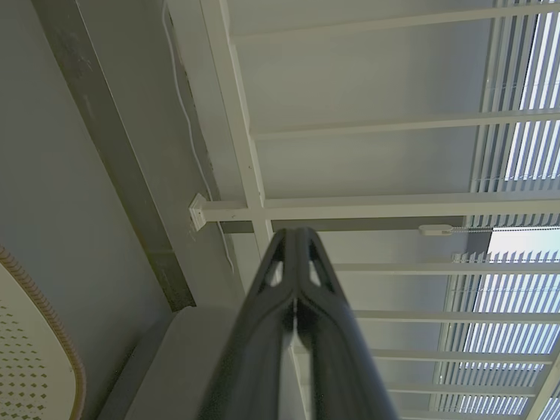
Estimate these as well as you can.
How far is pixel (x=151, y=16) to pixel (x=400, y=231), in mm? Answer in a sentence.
The distance separating pixel (x=151, y=16) and pixel (x=400, y=231) is roughly 836 millimeters.

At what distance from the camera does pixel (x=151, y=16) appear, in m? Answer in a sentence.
From the lens, pixel (x=151, y=16) is about 0.760 meters away.

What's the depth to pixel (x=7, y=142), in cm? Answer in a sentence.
Pixel (x=7, y=142) appears at a camera distance of 50.6 centimeters.

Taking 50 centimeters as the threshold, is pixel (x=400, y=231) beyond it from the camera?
yep

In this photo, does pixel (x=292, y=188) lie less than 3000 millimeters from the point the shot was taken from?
yep

